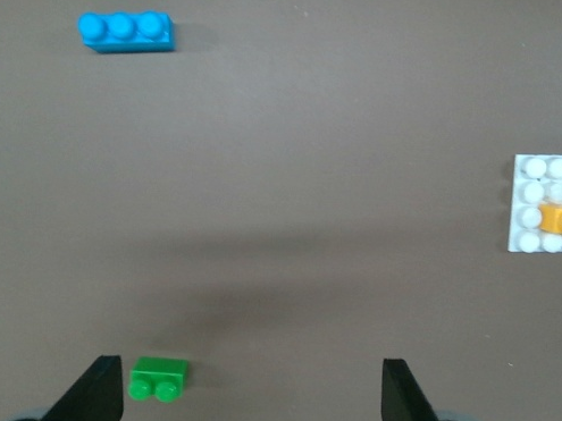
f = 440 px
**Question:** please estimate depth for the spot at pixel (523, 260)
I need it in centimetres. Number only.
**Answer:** 58.2

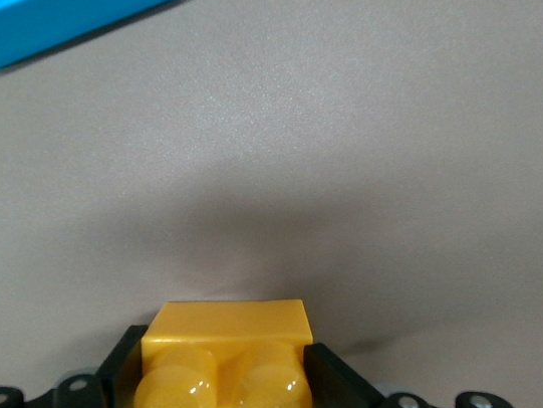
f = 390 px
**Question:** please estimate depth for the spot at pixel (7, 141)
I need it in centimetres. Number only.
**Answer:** 16.2

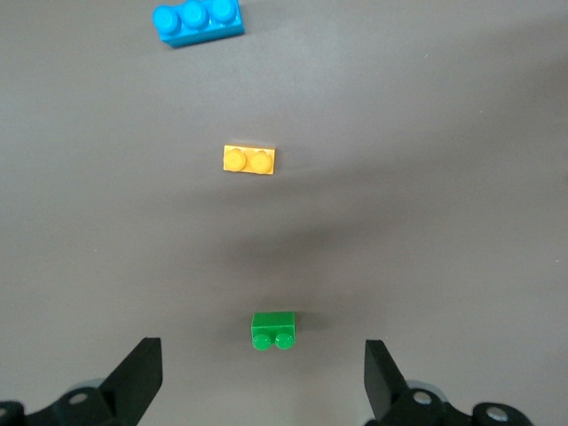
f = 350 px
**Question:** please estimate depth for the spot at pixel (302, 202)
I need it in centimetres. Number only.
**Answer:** 48.0

